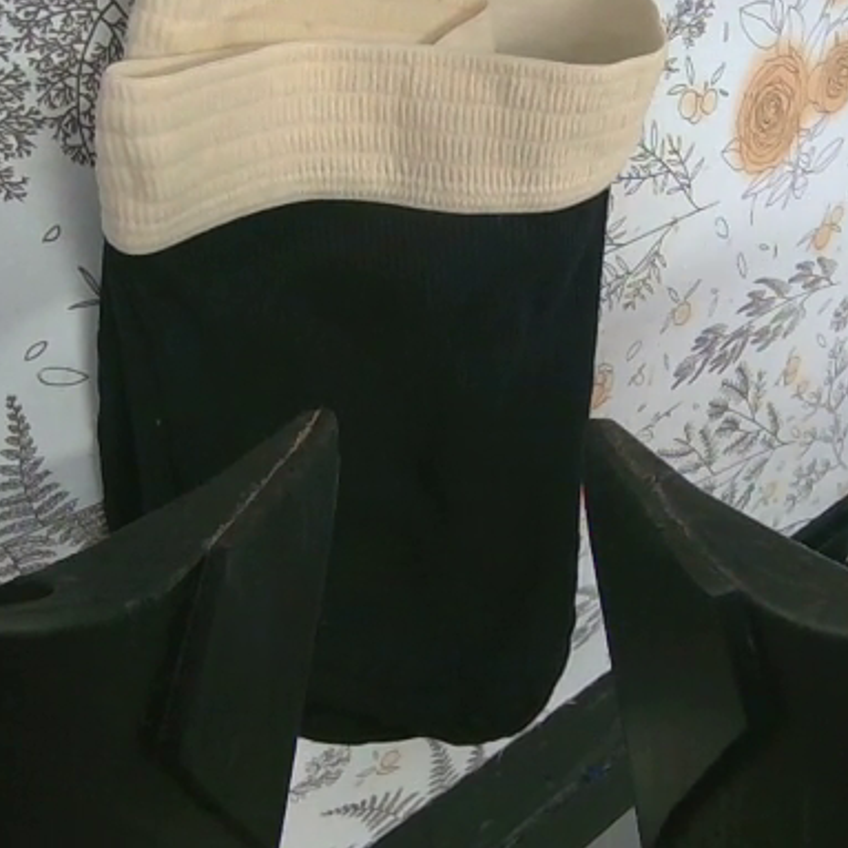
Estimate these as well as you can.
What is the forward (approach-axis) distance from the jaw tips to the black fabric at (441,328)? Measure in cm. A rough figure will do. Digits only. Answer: 6
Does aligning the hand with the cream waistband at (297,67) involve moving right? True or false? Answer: False
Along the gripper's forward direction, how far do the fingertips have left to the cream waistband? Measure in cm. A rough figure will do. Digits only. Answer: 6
